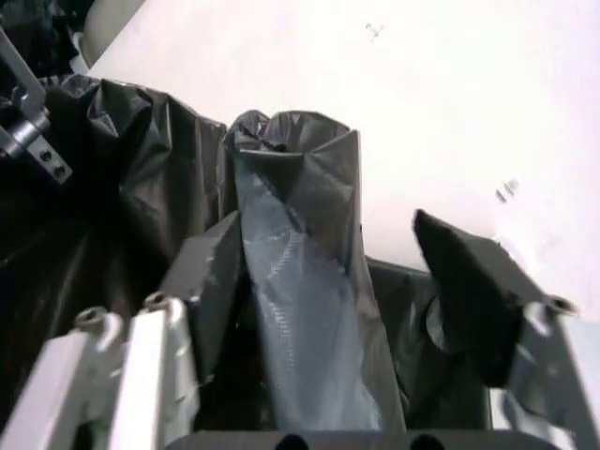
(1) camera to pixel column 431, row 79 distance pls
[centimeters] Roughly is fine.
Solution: 46 centimeters.
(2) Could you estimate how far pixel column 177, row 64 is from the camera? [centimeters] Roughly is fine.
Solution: 62 centimeters.
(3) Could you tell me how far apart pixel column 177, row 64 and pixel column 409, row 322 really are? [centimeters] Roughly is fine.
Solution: 56 centimeters.
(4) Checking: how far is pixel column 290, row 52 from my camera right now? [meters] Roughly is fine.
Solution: 0.54 meters.
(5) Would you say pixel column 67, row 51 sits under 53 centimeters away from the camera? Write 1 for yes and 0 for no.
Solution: 0
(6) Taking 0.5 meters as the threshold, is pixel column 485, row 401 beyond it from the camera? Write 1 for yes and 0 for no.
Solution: 0
